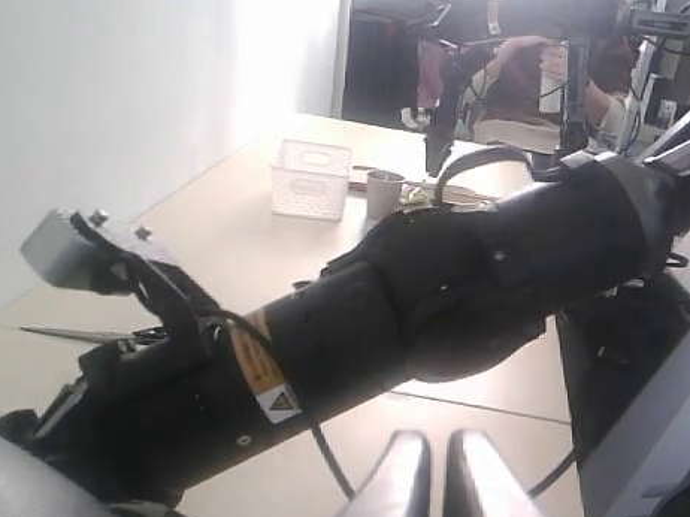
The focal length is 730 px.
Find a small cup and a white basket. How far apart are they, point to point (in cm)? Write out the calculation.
Small cup: at (383, 193), depth: about 127.5 cm
White basket: at (309, 174), depth: about 122.0 cm
Offset in the image plane: about 11.8 cm
Depth offset = 127.5 - 122.0 = 5.5 cm
Distance = sqrt(offset in the image plane^2 + depth offset^2) = sqrt(11.8^2 + 5.5^2) = 13.0 cm
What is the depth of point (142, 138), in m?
1.071
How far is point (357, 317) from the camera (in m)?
0.340
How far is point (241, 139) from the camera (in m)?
1.483
